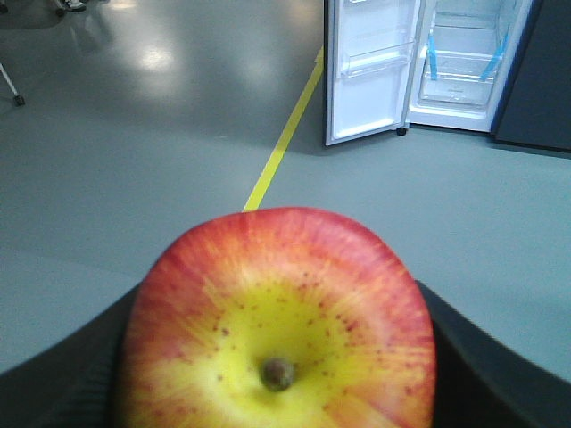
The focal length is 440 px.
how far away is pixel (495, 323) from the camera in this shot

Approx. 1341 mm

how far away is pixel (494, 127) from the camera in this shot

Approx. 1902 mm

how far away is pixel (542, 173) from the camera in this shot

Approx. 1781 mm

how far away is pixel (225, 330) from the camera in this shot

Approx. 86 mm

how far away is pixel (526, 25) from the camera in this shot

Approx. 1605 mm

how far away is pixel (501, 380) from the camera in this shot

Approx. 74 mm

